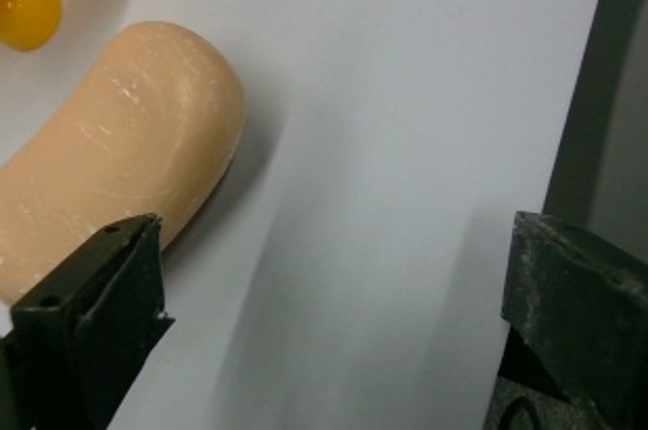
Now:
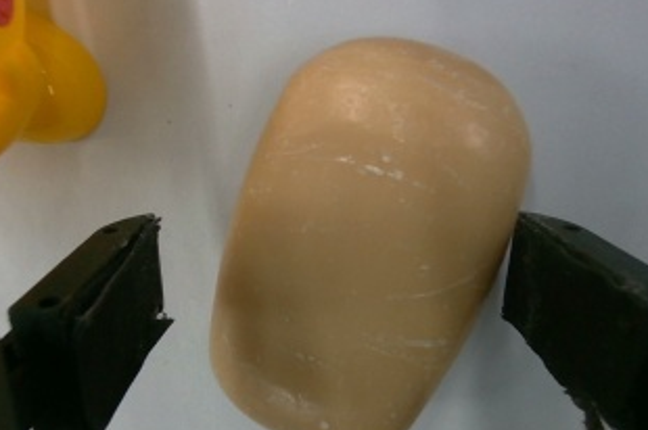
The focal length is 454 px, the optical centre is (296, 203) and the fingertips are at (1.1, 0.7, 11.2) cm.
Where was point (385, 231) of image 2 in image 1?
[117, 139]
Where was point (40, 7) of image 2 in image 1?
out of view
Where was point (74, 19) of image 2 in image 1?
out of view
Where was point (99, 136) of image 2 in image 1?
[38, 54]
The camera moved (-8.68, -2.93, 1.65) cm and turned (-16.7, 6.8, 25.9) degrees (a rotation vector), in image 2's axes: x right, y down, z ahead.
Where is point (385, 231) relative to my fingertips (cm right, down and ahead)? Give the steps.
Same point in image 1: (117, 139)
Lens distortion: small
Corrected for the turn = (117, 139) rotated by (16.7, -6.8, -25.9) degrees = (-4, 103)
Disparity in x = -4 − 385 = -389 px
Pixels from centre = -4 − 296 = -300 px
Depth = (focal length × move right − pixels from centre × move ahead) / disparity = (454 × (-8.68) − (-300) × 1.65) / (-389) = (-3940.72 − (-495)) / (-389) = -3445.72 / (-389) = 8.9 cm
Right of the camera = (x − centre x) × depth / focal length = (385 − 296) × 8.9 / 454 = 1.7 cm
Down from the camera = (y − centre y) × depth / focal length = (231 − 203) × 8.9 / 454 = 0.5 cm
From the fingertips = (right, down, depth) − fingertips = (1.7, 0.5, 8.9) − (1.1, 0.7, 11.2) = (0.6, -0.2, -2.3) cm
Between the fingers? yes
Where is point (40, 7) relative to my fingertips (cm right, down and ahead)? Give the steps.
Same point in image 1: out of view, so can't triangulate
Depth by eye ≈ 11.9 cm
Right of the camera = (x − centre x) × depth / focal length = (40 − 296) × 11.9 / 454 = -6.7 cm
Down from the camera = (y − centre y) × depth / focal length = (7 − 203) × 11.9 / 454 = -5.1 cm
From the fingertips = (right, down, depth) − fingertips = (-6.7, -5.1, 11.9) − (1.1, 0.7, 11.2) = (-7.8, -5.8, 0.7) cm
Between the fingers? no
